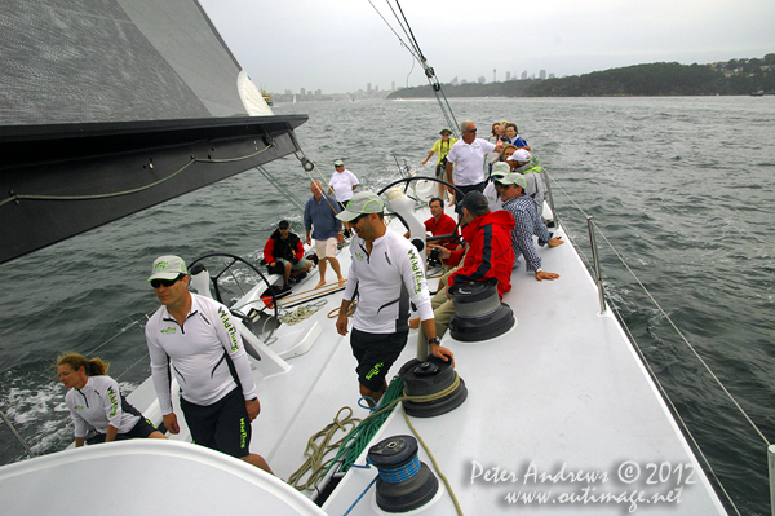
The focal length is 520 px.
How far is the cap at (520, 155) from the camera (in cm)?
545.0
